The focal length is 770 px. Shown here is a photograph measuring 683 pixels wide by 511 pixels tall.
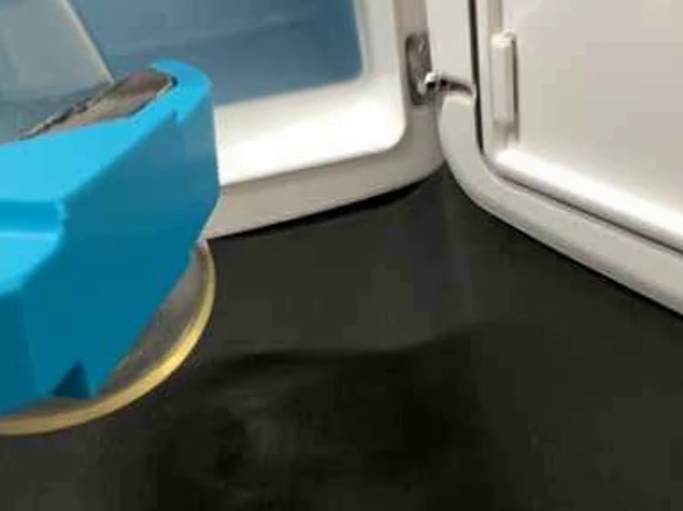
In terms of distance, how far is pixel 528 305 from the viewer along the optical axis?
0.287m

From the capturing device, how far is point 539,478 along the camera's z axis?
0.227m

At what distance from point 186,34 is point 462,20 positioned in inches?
11.15

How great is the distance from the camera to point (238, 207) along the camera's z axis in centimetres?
36.1

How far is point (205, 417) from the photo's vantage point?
0.272m

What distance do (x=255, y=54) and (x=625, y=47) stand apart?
11.64 inches

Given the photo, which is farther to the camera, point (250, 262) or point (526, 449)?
point (250, 262)

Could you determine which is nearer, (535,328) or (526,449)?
(526,449)

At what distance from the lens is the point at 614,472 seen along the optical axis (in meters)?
0.223

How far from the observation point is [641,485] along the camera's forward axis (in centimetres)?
21.8

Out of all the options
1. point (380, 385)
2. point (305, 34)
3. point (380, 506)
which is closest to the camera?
point (380, 506)

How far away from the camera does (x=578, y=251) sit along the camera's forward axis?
0.295 meters

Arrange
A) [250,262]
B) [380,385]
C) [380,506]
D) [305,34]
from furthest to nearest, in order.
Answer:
[305,34]
[250,262]
[380,385]
[380,506]

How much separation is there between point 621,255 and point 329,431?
0.120 metres

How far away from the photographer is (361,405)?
0.863 feet

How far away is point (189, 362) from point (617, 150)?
174 millimetres

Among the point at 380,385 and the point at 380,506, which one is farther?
the point at 380,385

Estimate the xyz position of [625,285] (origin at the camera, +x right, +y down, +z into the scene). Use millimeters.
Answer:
(105, 11, 285)

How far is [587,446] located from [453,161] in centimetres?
14.9

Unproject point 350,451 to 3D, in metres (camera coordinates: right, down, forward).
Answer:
(0.003, 0.061, 0.249)

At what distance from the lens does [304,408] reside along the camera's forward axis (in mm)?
267

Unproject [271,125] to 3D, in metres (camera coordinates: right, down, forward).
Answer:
(-0.036, -0.067, 0.398)

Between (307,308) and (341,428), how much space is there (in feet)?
0.215
